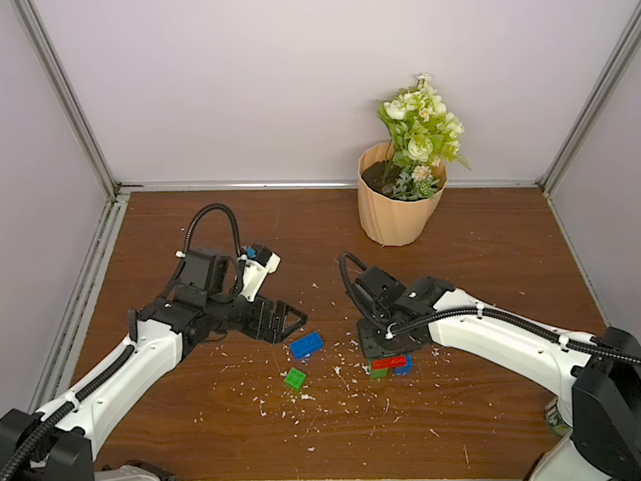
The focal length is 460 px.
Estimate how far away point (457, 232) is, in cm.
112.6
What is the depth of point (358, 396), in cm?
88.0
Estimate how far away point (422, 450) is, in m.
0.815
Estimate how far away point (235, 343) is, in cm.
95.1
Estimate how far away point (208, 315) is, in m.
0.655
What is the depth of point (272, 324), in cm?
72.6
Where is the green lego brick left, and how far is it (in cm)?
(295, 378), 88.4 cm
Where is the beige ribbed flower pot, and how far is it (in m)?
(388, 221), 1.003 m
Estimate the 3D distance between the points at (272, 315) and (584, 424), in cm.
43.0
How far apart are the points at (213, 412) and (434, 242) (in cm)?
63.5
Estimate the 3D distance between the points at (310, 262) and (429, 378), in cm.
35.9
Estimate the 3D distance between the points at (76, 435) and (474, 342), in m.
0.438
